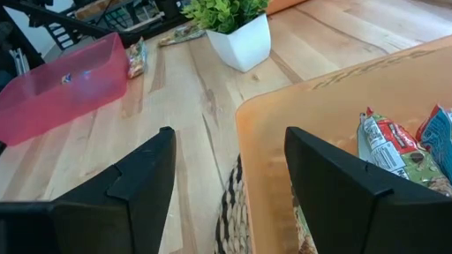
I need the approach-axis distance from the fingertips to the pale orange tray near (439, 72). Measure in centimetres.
11.0 cm
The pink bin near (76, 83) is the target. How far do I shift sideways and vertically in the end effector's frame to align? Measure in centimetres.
left 23.0 cm, then down 9.6 cm
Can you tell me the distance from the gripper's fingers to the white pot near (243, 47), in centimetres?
29.0 cm
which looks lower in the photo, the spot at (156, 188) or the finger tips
the spot at (156, 188)
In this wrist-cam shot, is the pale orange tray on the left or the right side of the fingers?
right
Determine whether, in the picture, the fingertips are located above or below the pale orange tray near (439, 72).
below
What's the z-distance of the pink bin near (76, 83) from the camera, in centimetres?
47.1 cm
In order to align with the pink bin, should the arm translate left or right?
left
